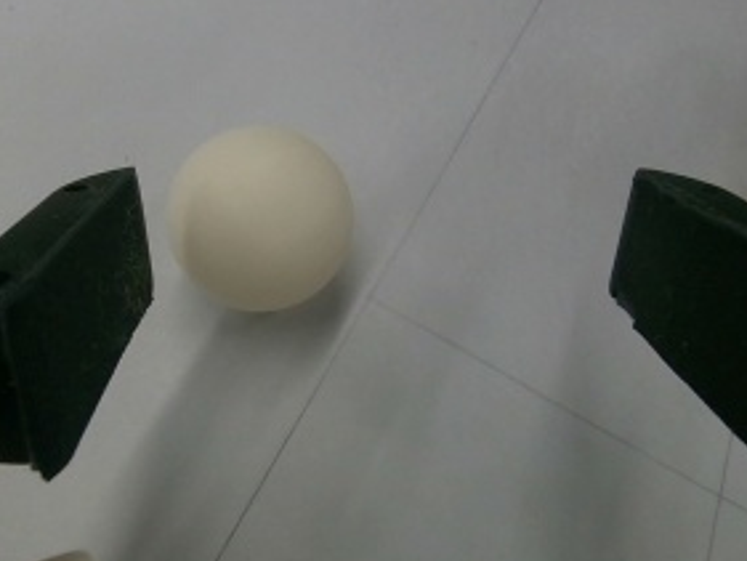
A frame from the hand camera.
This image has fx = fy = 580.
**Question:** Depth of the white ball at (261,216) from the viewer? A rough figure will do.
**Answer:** 0.11 m

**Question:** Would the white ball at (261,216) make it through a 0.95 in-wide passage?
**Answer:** no

